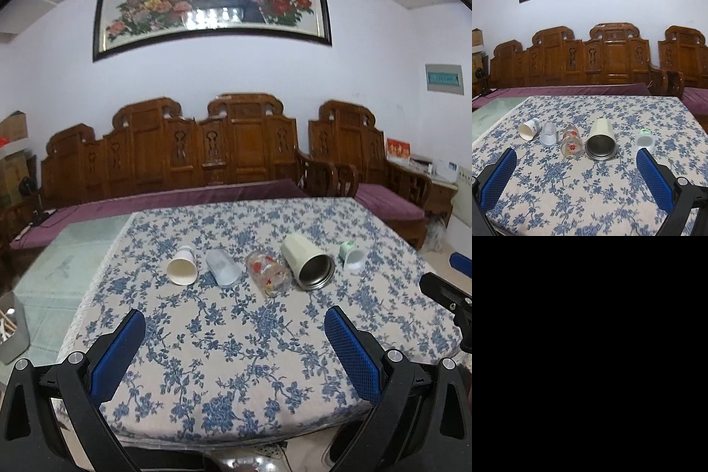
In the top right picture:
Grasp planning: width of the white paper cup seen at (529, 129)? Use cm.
~6.6 centimetres
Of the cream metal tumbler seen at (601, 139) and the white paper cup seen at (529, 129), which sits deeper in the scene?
the white paper cup
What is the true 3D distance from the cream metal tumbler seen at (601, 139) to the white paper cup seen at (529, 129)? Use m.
~0.268 metres
